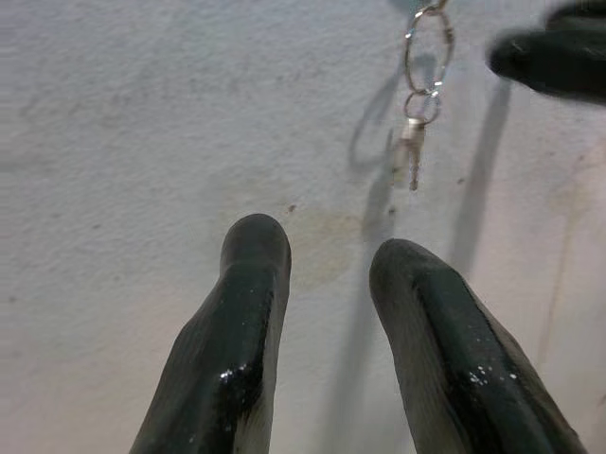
What's the depth to the spot at <61, 320>?
=> Roughly 17.2 centimeters.
Tell me the distance from the viewpoint to the keys at pixel <420, 104>.
=> 19.5 centimeters or so.
In this picture, how far from the camera is the spot at <164, 166>?
=> About 16.0 centimeters from the camera.
Range to the spot at <179, 296>?
=> 19.0 centimeters or so.
Has the spot at <567, 135> got more than 40 centimeters of space between it and the camera?
=> no
